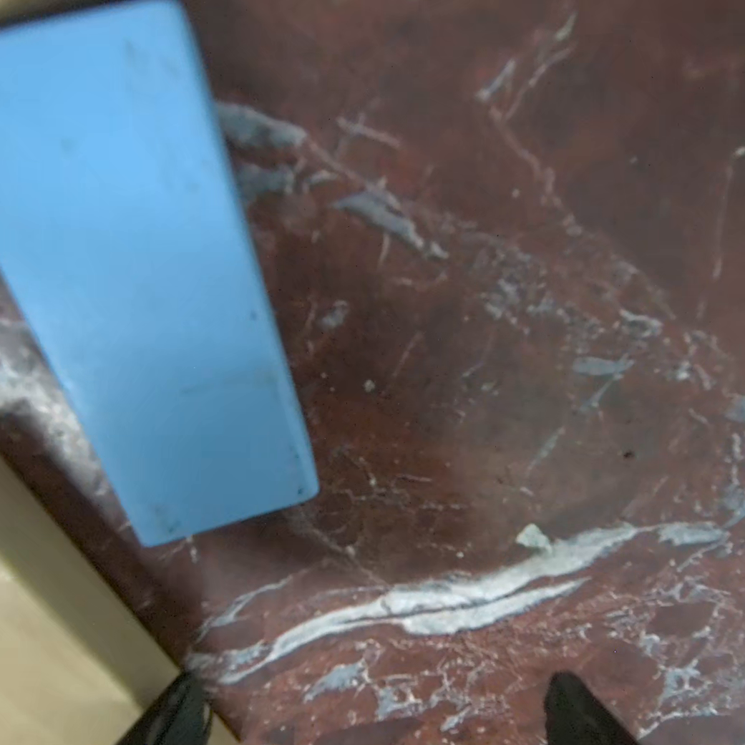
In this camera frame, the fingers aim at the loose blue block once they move up.
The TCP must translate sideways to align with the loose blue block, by 3.2 cm to the left.
